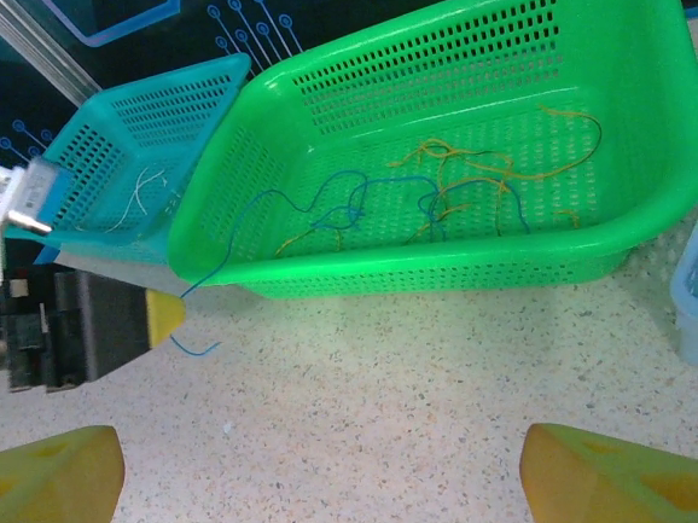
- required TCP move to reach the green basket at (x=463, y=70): Right by 13.2 centimeters; up by 4.9 centimeters; forward by 39.5 centimeters
